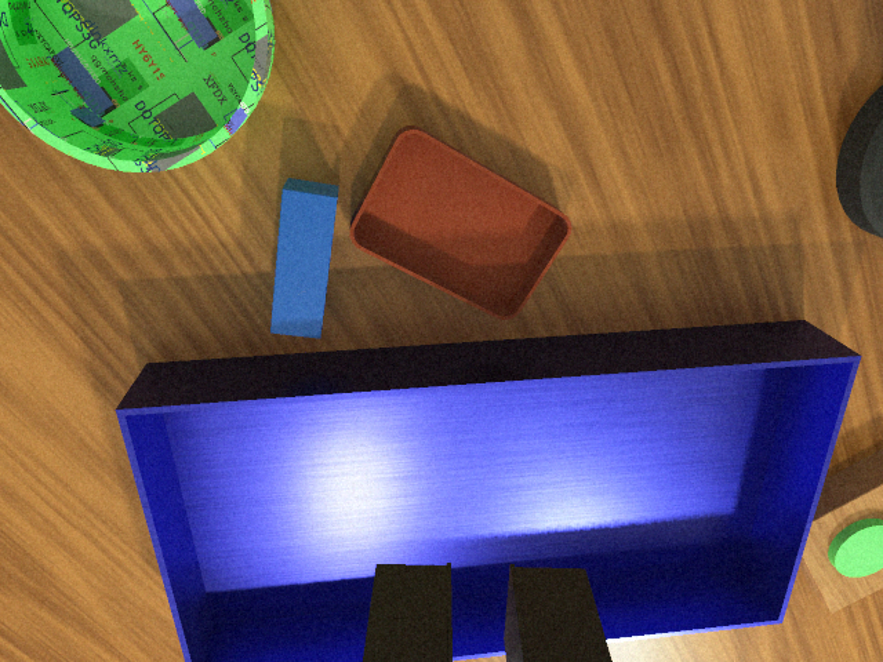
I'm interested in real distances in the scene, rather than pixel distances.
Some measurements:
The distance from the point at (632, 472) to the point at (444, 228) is 0.19 m.
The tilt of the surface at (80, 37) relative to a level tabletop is 0°.
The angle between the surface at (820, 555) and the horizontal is 0°.
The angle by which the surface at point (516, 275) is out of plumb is 89°.
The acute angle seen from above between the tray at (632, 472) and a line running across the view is 1°.
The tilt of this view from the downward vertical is 26°.
